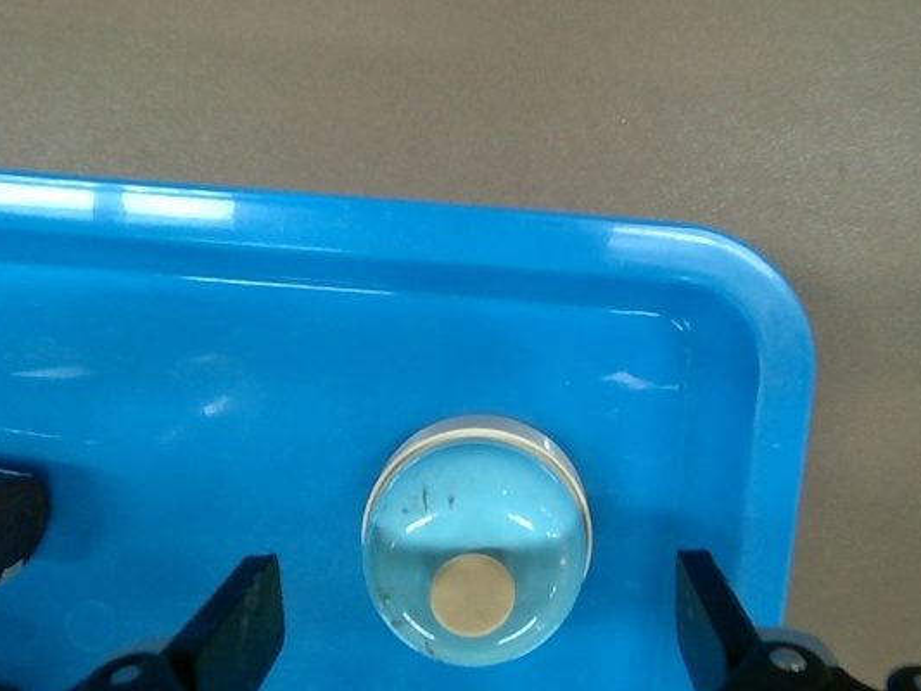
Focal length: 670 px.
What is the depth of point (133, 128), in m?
0.19
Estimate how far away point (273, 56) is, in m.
0.19
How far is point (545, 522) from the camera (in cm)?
16.7
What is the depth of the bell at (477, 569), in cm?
17.2
